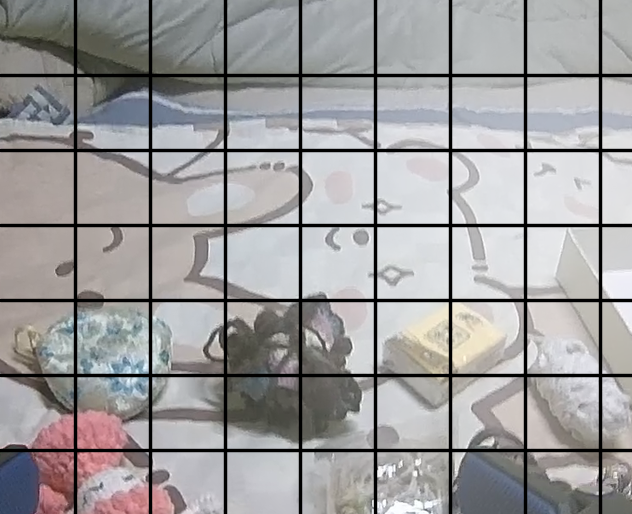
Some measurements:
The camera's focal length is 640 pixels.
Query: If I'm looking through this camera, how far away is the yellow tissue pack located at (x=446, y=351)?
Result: Maybe 42.0 centimeters.
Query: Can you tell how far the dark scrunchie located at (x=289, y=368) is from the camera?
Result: The camera is 38.7 centimeters from the dark scrunchie located at (x=289, y=368).
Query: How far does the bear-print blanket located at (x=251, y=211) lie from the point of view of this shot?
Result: Somewhere near 59.3 centimeters.
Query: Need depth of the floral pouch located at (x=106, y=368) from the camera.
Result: Maybe 39.7 centimeters.
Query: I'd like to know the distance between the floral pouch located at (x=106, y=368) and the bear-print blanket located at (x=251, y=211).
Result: 24.1 centimeters or so.
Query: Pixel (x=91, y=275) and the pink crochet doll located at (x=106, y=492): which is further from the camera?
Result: Pixel (x=91, y=275) sits farther back.
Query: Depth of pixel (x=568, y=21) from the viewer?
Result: Somewhere near 91.6 centimeters.
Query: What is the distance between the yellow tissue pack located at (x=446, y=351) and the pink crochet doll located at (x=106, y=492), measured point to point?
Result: Around 23.8 centimeters.
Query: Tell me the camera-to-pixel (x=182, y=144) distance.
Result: That's 67.6 centimeters.
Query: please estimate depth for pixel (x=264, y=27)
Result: Approximately 83.8 centimeters.
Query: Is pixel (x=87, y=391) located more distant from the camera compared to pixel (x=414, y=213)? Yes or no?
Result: no
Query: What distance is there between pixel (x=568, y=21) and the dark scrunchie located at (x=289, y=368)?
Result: About 81.6 centimeters apart.
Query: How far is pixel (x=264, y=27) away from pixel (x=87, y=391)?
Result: About 61.0 centimeters apart.
